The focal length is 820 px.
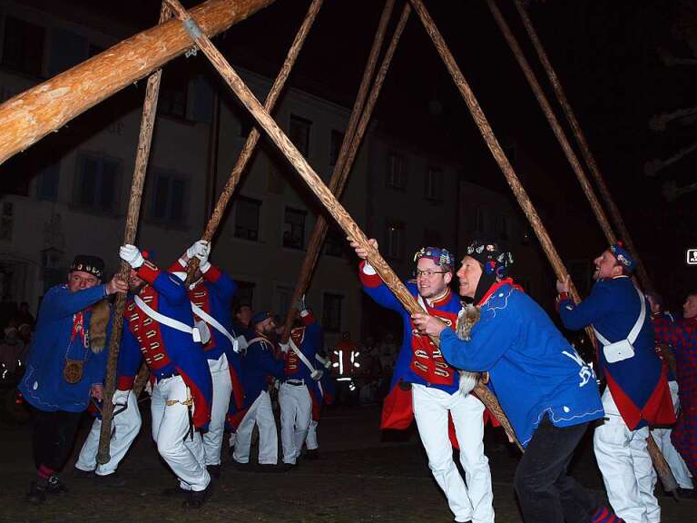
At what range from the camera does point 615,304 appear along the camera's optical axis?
236 inches

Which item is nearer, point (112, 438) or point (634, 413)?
point (634, 413)

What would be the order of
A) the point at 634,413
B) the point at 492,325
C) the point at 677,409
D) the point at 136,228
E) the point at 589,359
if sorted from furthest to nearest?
the point at 589,359 → the point at 677,409 → the point at 136,228 → the point at 634,413 → the point at 492,325

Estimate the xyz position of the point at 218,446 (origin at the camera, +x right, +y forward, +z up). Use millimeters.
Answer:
(-1344, 8496, -1910)

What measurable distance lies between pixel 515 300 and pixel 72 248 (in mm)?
20018

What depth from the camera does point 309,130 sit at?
1216 inches

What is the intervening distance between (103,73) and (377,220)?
96.1 ft

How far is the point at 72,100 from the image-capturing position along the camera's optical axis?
4.07 m

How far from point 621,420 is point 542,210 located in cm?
3988

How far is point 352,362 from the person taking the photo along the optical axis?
2083 centimetres

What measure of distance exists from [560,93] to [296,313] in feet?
12.9

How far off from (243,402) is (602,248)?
3575 cm

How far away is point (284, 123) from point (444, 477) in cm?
2487

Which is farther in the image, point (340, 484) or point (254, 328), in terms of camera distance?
point (254, 328)

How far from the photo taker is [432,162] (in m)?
36.9

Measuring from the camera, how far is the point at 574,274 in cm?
4495

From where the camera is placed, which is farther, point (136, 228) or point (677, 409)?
point (677, 409)

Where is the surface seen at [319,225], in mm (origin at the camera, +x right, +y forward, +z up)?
(-316, 8899, 386)

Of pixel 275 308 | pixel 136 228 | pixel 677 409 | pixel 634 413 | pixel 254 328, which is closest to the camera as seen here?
pixel 634 413

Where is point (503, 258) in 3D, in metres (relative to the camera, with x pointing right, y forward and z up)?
(1.00, 5.25, 0.02)

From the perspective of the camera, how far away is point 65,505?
6761 mm

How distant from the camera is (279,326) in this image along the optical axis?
10221 mm

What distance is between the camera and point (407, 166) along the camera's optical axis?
35.4 metres
